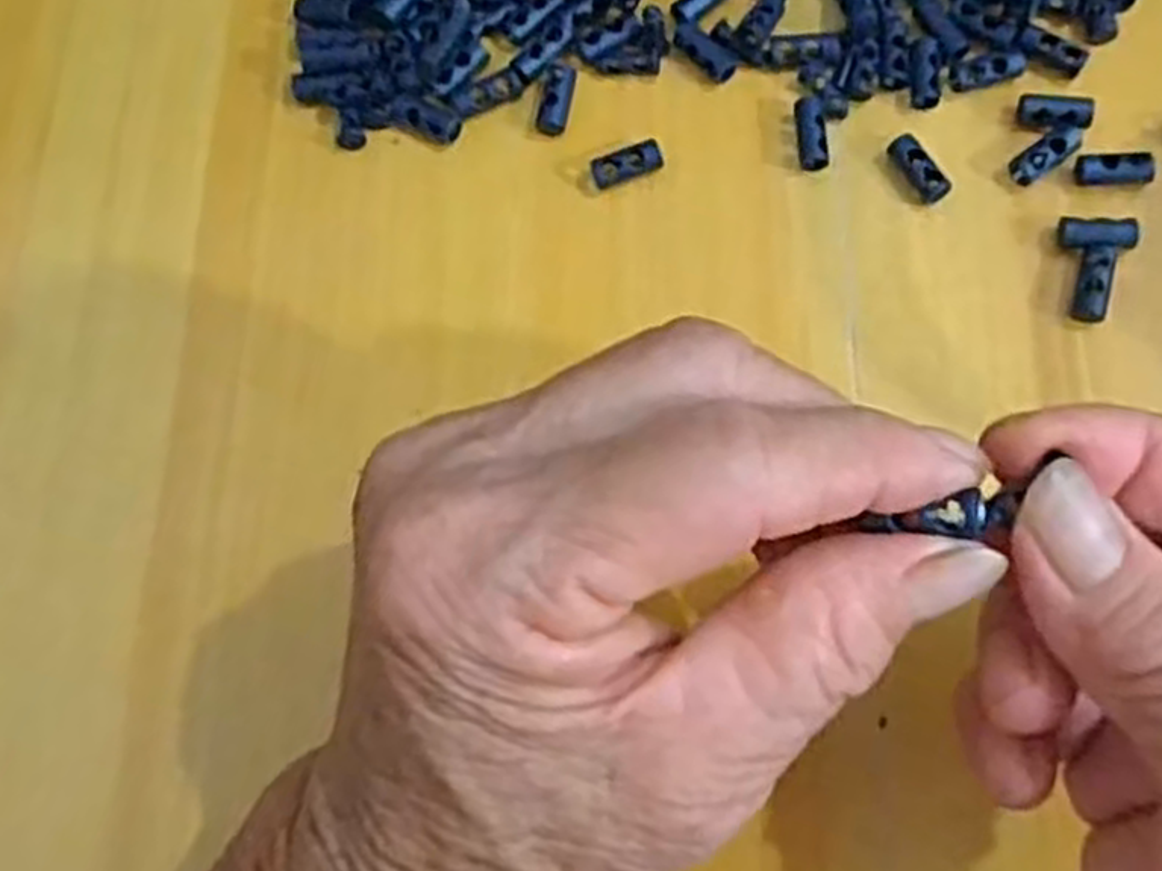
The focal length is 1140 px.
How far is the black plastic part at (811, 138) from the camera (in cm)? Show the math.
Opposite edges: (808, 95), (813, 173)
Physical size ≈ 2.0 cm
Size in the image = sqrt((813 - 808)^2 + (173 - 95)^2) = 78 px
Distance = focal length * physical size / size in the image = 1140 * 2.0 / 78 = 29.2 cm
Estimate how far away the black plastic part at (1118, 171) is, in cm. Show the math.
Opposite edges: (1072, 171), (1156, 168)
Physical size ≈ 2.1 cm
Size in the image = sqrt((1156 - 1072)^2 + (171 - 168)^2) = 84 px
Distance = focal length * physical size / size in the image = 1140 * 2.1 / 84 = 28.5 cm
